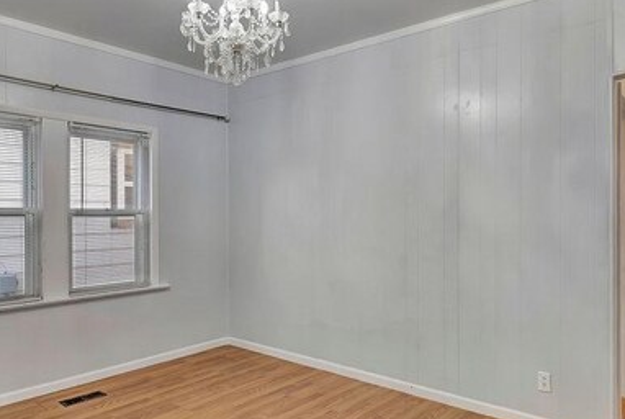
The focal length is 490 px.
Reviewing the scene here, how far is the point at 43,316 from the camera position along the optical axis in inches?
142

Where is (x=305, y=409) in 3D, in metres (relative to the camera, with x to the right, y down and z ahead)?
(-0.05, 1.38, 3.35)

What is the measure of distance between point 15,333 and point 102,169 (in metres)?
1.38

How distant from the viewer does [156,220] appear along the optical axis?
168 inches

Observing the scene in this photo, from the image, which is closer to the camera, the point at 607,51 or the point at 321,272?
the point at 607,51

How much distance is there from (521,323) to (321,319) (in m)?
1.67

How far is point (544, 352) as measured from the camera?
9.88 ft

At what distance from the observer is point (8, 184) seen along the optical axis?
3479 mm

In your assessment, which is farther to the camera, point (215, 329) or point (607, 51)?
point (215, 329)

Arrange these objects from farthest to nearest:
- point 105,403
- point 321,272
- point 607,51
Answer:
point 321,272
point 105,403
point 607,51

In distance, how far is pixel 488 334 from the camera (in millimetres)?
3246

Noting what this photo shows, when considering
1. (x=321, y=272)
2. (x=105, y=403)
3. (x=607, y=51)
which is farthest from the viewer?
(x=321, y=272)

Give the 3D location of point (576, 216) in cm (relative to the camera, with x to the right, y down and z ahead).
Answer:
(156, 4, 288)

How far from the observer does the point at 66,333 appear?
3.73 m

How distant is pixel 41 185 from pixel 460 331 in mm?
3198

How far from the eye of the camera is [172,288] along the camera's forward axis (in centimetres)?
442

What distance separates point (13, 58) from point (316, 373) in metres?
3.33

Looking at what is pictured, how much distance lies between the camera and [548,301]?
9.79 feet

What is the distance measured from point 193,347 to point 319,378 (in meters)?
1.35

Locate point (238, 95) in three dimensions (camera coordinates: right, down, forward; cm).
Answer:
(-74, -113, 483)

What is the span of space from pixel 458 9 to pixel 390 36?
1.93 ft

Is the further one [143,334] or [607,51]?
[143,334]

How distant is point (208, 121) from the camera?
473cm
